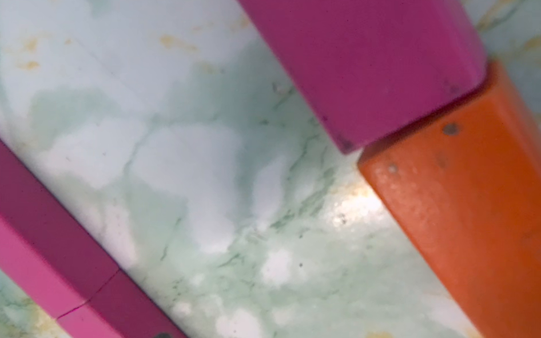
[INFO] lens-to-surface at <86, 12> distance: 100 mm
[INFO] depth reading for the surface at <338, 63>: 60 mm
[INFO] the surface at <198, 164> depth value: 109 mm
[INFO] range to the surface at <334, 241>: 101 mm
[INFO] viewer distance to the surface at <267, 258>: 117 mm
